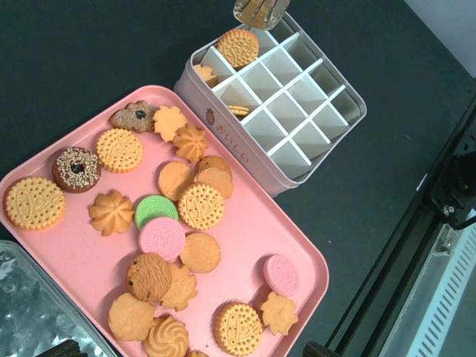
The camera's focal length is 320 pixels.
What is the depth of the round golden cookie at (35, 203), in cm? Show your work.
Real span ~ 4.7 cm
Opposite edges: (35, 177), (35, 229)
Apparent span = 229 - 177 = 52 px
Distance = focal length * real span / apparent span = 320 * 4.7 / 52 = 28.9 cm
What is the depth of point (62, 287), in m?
0.268
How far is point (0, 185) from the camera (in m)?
0.277
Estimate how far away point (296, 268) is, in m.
0.354
